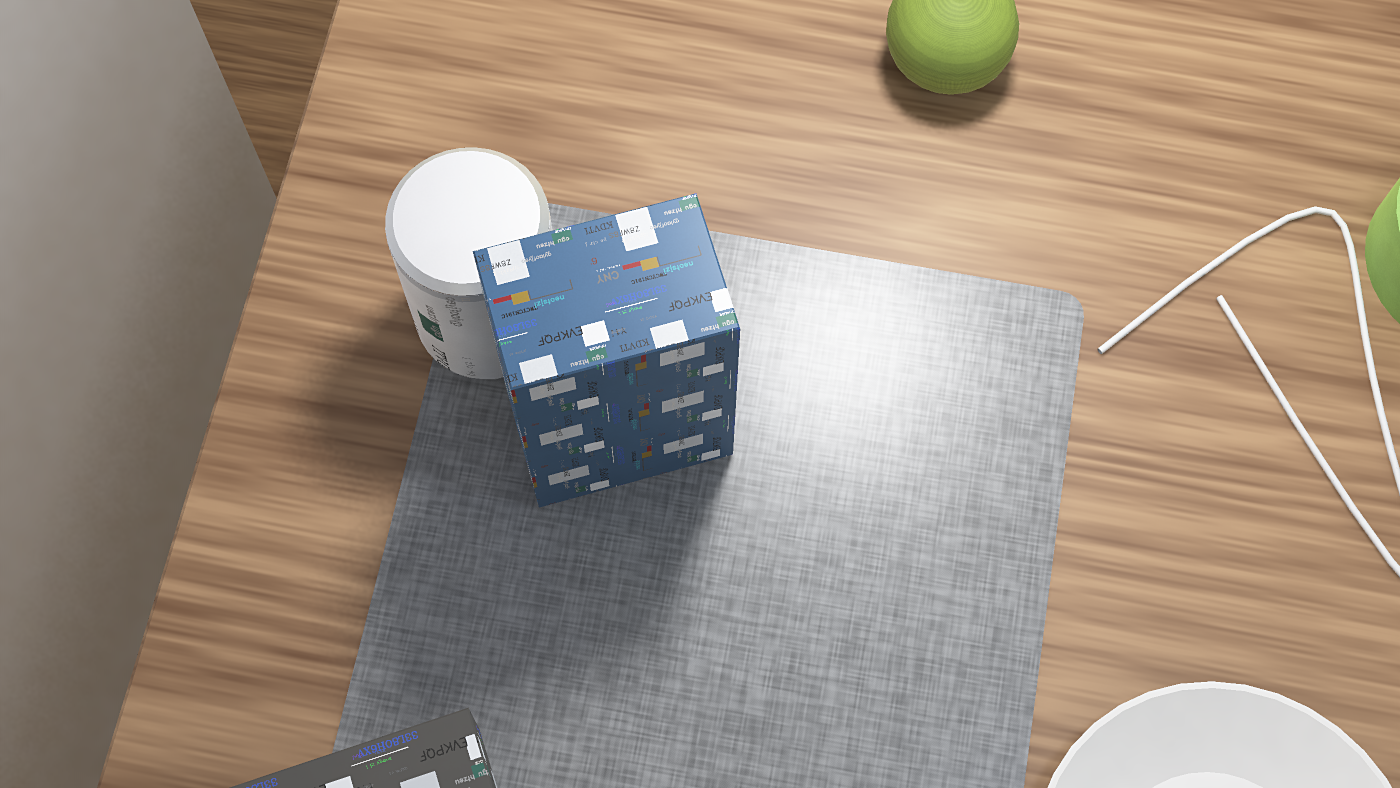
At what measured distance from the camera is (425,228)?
87.4 cm

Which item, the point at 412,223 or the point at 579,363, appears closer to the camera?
the point at 579,363

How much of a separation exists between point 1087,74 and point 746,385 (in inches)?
9.98

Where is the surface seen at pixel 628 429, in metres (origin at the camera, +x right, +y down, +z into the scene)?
(-0.032, 0.016, 0.877)

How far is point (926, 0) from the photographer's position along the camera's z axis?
38.51 inches

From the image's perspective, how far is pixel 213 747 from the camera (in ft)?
2.959

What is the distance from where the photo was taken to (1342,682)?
0.915 meters

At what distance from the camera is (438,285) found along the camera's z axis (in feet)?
2.840

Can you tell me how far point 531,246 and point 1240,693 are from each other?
0.380 meters

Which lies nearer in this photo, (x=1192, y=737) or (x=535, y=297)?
(x=535, y=297)

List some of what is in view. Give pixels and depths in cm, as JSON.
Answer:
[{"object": "box", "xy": [615, 347], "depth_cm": 80.1}]

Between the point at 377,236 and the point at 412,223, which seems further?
the point at 377,236

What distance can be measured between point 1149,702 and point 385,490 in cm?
37.3

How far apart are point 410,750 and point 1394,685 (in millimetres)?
456

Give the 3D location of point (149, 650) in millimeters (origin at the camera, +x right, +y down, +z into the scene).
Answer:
(-259, 120, 918)

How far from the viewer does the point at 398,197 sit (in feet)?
2.884

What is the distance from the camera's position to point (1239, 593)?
930 millimetres

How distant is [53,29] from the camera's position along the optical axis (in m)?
1.232
